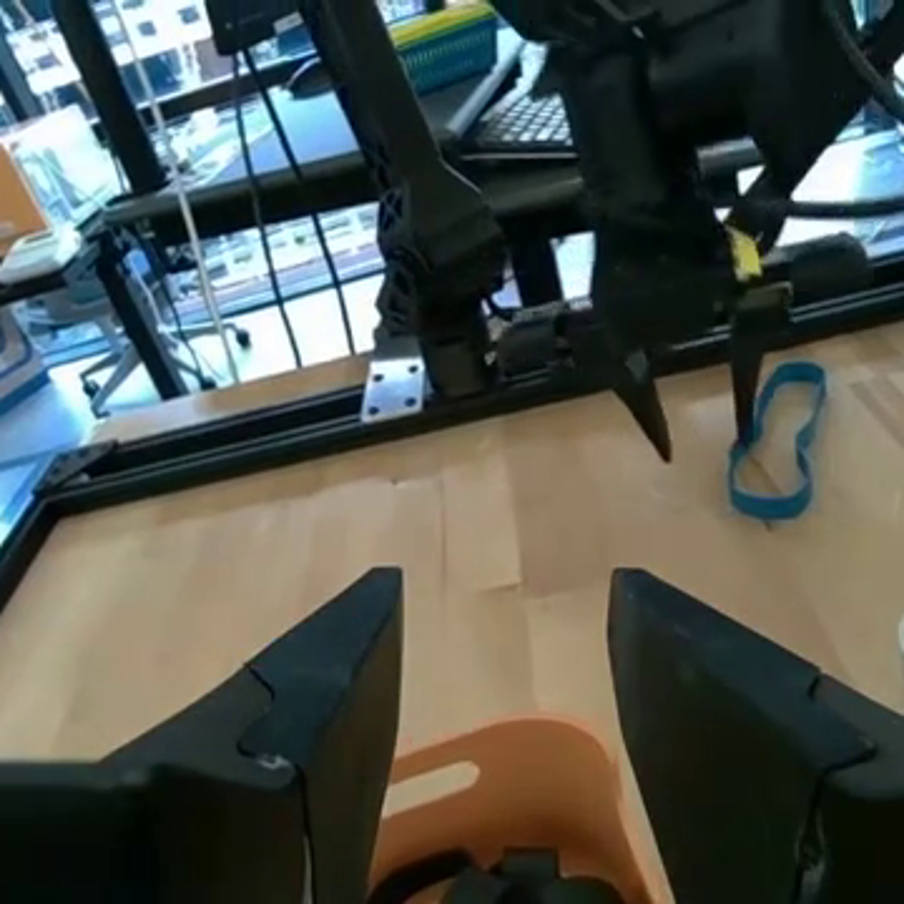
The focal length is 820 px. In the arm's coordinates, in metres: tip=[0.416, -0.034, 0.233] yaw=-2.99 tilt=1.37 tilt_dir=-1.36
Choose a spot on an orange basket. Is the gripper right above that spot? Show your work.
Orange basket: pixel (513, 787)
Where the gripper would land: below the image
Offset right in the image ≈ -0.034 m
Offset up in the image ≈ 0.109 m
Image right, in the arm's axes = (cos(yaw), sin(yaw)) = (cos(-2.99), sin(-2.99)) = (-0.989, -0.151)
Image up, in the arm's axes = (-sin(yaw), cos(yaw)) = (0.151, -0.989)
Move = offset right · image right + offset up · image up = -0.034 · (-0.989, -0.151) + 0.109 · (0.151, -0.989) = (0.050, -0.103) m
New position = tip + move = (0.416, -0.034) + (0.050, -0.103) = (0.466, -0.137) m
Distance to move = √(0.050² + (-0.103)²) = 0.114 m
Lined up (within 0.02 m)? 0.114 ≥ 0.02, so no
